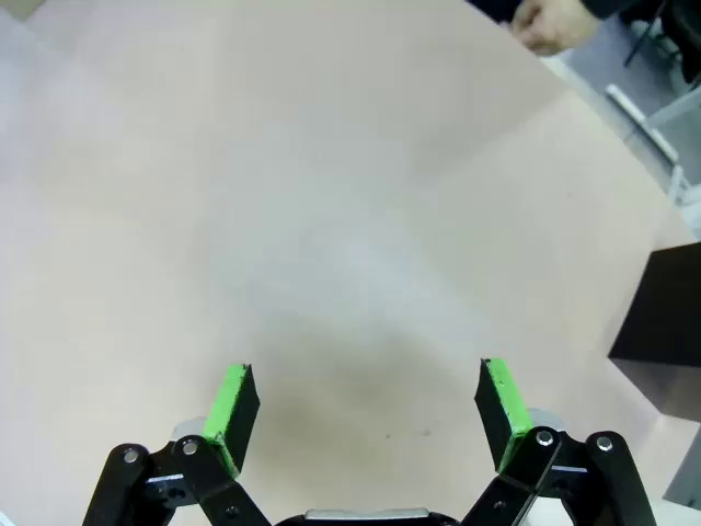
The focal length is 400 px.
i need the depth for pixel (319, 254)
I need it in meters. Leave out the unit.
0.253

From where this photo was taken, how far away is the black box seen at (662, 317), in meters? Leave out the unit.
0.243

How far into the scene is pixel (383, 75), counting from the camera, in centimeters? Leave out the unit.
27.0

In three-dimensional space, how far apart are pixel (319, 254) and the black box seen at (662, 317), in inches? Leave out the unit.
10.5

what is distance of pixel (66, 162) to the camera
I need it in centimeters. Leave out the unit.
23.3

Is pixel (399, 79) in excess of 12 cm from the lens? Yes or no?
Yes.

